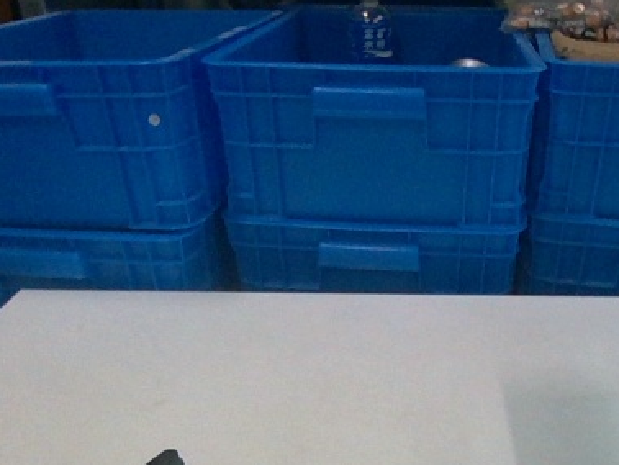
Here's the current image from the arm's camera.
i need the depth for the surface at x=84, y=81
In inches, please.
~24.6 in
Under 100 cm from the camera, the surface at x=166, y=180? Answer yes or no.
yes
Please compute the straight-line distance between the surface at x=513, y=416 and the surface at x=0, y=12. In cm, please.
~89.3 cm
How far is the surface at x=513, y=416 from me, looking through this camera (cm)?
~46.5 cm
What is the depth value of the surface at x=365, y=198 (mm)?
~671 mm
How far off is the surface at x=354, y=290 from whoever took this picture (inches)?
~27.9 in
